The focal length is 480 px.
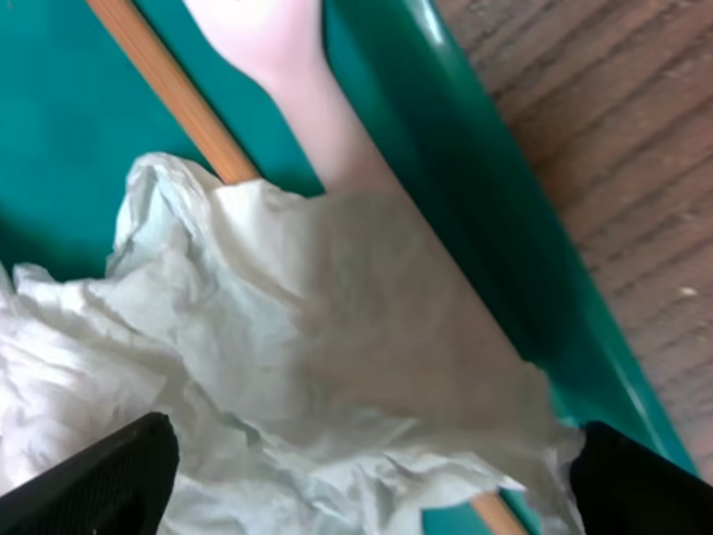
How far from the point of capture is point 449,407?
98 millimetres

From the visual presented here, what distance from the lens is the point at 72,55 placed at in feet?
0.344

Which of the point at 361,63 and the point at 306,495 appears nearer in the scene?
the point at 361,63

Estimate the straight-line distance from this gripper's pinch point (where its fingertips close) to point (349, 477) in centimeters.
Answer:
1.9

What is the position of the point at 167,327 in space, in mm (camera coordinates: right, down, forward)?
(-42, 13, 108)

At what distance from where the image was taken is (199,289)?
10.7 centimetres

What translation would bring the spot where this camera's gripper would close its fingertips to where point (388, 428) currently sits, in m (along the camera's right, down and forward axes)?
(0.004, -0.001, 0.005)

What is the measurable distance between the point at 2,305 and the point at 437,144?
0.345 feet

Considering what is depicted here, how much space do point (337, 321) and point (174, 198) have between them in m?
0.044

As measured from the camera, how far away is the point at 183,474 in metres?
0.112

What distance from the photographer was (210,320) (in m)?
0.107

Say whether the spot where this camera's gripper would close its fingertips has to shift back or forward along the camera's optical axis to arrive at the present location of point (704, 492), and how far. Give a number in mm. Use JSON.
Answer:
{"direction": "back", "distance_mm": 33}

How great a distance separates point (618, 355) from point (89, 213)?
0.119 m

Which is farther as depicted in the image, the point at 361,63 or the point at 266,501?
the point at 266,501

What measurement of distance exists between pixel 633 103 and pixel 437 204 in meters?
0.043

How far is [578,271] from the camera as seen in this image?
0.086 metres

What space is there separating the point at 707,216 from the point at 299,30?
8.9cm

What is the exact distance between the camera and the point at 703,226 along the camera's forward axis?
0.096 metres

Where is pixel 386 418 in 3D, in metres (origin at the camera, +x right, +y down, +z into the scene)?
(0.006, 0.031, 0.100)

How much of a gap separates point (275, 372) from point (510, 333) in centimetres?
5.2

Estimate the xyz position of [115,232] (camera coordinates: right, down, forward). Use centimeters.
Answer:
(-5.7, -0.8, 11.5)

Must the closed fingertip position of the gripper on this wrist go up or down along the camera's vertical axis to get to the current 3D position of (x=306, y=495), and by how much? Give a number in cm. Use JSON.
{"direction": "down", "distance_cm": 2.1}

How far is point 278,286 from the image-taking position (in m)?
0.103

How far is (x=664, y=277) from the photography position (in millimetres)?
100
